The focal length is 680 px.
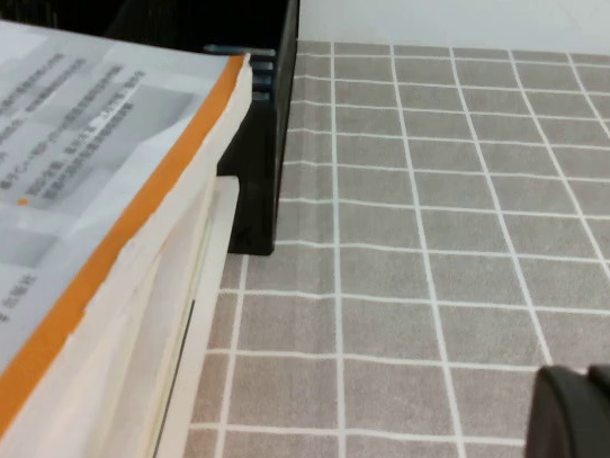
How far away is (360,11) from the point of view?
1.741 ft

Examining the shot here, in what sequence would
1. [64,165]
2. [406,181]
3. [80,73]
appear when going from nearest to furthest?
1. [64,165]
2. [80,73]
3. [406,181]

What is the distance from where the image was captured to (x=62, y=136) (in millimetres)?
208

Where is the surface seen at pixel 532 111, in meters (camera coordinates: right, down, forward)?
(0.160, -0.082, 0.480)

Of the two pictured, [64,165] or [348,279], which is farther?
[348,279]

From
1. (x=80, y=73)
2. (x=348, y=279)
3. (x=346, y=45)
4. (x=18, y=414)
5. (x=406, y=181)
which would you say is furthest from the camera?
(x=346, y=45)

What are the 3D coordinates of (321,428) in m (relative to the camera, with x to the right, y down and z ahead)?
(0.007, 0.082, 0.280)

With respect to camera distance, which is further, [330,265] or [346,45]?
[346,45]

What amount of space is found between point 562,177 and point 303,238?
0.568ft

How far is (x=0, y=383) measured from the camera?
0.461 feet

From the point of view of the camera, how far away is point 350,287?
34.2 centimetres

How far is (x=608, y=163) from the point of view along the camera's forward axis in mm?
436

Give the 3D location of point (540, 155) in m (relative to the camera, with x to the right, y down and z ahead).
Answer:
(0.152, -0.047, 0.440)

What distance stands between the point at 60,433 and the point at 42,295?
0.032 metres

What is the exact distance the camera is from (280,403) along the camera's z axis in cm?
28.7

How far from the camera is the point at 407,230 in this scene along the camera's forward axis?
378 millimetres

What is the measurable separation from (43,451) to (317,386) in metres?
0.163

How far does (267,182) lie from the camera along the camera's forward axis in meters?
0.325

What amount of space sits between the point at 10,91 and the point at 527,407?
23.7 centimetres

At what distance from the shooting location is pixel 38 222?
178 mm

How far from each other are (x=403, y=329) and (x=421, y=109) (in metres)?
0.203

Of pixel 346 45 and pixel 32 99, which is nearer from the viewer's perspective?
pixel 32 99

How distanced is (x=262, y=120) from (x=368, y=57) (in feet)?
0.819
